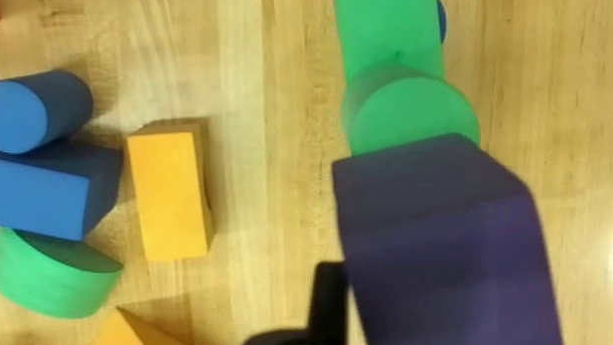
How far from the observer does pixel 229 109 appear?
0.47 metres

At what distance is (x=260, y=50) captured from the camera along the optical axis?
1.504 ft

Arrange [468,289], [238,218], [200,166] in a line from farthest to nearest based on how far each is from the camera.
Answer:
[238,218] → [200,166] → [468,289]

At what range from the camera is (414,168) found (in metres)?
0.17

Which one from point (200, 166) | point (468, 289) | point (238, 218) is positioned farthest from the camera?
point (238, 218)

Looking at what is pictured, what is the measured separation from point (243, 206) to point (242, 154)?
34 millimetres

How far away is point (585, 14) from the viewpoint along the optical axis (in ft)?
1.48

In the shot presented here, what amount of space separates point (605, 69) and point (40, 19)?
350 millimetres

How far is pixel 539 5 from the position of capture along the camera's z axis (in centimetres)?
45.0

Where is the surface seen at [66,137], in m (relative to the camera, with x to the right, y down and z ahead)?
(-0.147, -0.021, 0.467)

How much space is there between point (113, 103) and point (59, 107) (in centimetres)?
5.9

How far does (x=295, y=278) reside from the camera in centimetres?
48.8

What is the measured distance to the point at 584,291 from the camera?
492mm

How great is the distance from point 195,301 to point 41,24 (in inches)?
7.73

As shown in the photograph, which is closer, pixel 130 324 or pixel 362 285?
pixel 362 285

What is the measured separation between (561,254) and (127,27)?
317 mm

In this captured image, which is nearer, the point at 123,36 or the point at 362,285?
the point at 362,285

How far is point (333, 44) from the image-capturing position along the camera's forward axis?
0.46 meters

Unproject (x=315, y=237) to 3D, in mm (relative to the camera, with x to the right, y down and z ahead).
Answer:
(6, 43, 482)

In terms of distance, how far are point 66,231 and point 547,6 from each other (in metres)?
0.31

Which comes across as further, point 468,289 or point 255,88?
point 255,88

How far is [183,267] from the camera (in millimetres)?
488

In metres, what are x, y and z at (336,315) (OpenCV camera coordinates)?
(0.006, 0.026, 0.133)
